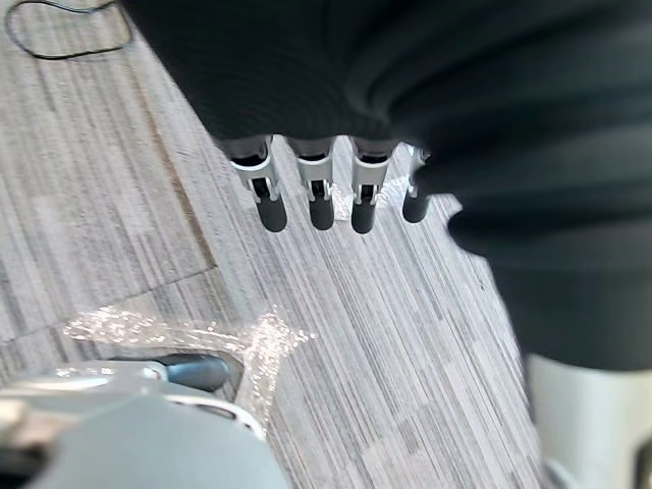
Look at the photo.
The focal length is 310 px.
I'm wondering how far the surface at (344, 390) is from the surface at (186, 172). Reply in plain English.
Close to 0.51 meters.

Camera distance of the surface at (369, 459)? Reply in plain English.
The camera is 0.60 meters from the surface at (369, 459).

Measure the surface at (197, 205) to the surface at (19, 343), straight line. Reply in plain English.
About 0.33 meters apart.

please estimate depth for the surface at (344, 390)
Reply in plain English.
Looks like 0.60 meters.

